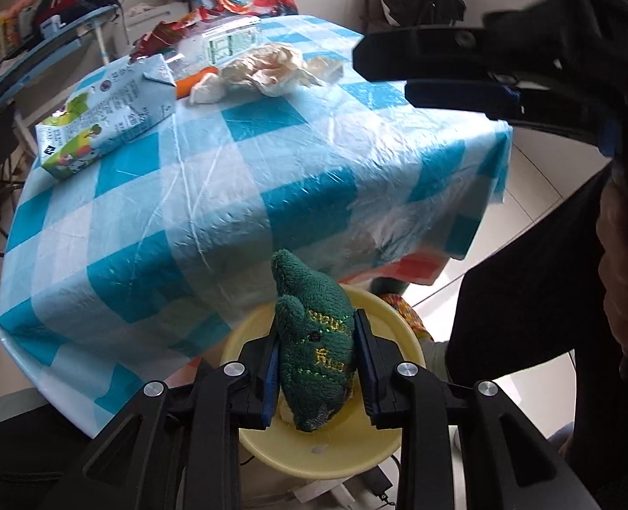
Prompt: What's the camera depth reading for the green knitted cloth @ [314, 342]?
a) 4.8 cm b) 2.6 cm c) 9.1 cm d) 17.0 cm
Response: c

Prompt: Tell me the distance between the yellow bin @ [320, 452] and the green knitted cloth @ [314, 342].
a) 126.5 cm b) 27.7 cm c) 13.0 cm d) 59.2 cm
Response: b

Prompt: Taking depth into account, what's the distance between the spot at [297, 140] and the spot at [341, 15]?
a) 255.4 cm b) 146.1 cm c) 779.7 cm d) 446.2 cm
Response: b

Prompt: Is the yellow bin @ [320, 452] less than 20 cm out from the lens?
a) Yes b) No
Response: b

Prompt: How far is the spot at [297, 319] from where the picture was taken?
a) 14.7 cm b) 9.4 cm
Response: b

Prompt: how far away is the spot at [223, 319] from the camera in this shot
a) 45.7 cm b) 10.3 cm c) 21.7 cm
Response: c

Prompt: Of the spot at [324, 394] and the spot at [341, 15], which lies nearer to the camera?
a) the spot at [341, 15] b) the spot at [324, 394]
Response: b

